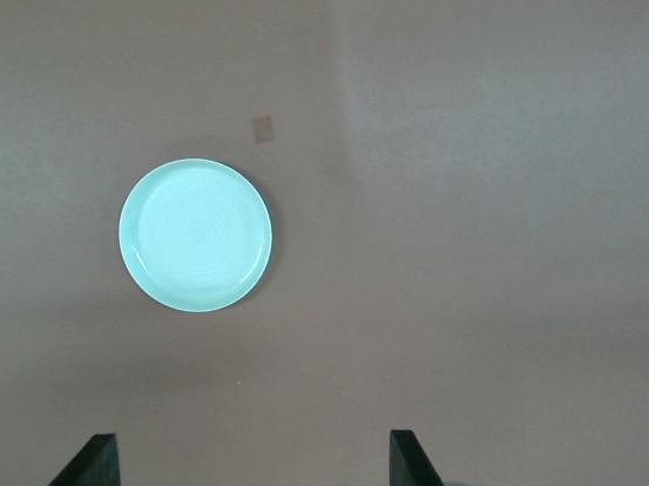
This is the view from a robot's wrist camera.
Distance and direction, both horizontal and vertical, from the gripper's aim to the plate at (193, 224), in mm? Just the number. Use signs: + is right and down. (-102, -80)
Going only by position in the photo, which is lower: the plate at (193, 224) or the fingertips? the fingertips
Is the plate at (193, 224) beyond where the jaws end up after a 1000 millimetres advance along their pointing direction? no
